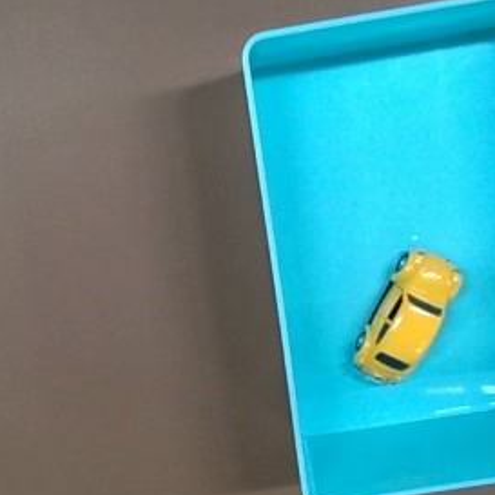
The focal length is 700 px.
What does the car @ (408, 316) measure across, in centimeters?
4.8 cm, roughly.
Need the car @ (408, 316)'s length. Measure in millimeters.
It comes to about 108 mm.
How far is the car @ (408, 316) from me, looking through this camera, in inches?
Estimated at 20.8 in.
